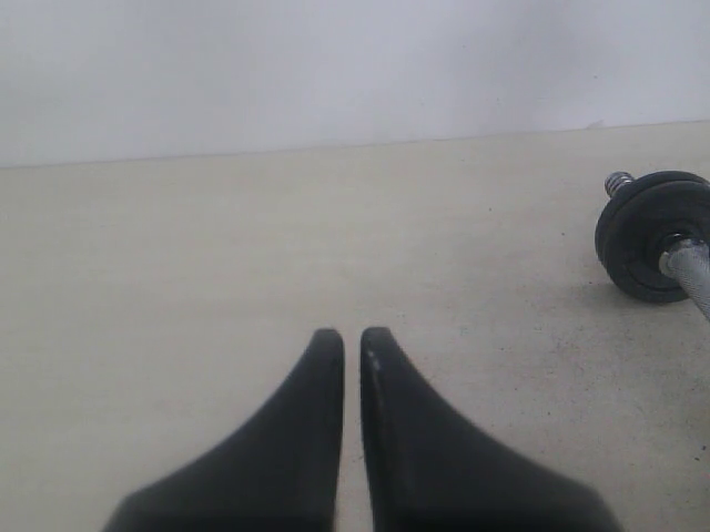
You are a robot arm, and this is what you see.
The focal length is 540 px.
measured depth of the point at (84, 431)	33.4 centimeters
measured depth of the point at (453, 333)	38.7 centimeters
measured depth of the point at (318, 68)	62.1 centimeters
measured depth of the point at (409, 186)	57.4 centimeters
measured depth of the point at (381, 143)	67.4 centimeters
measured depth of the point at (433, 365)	36.2 centimeters
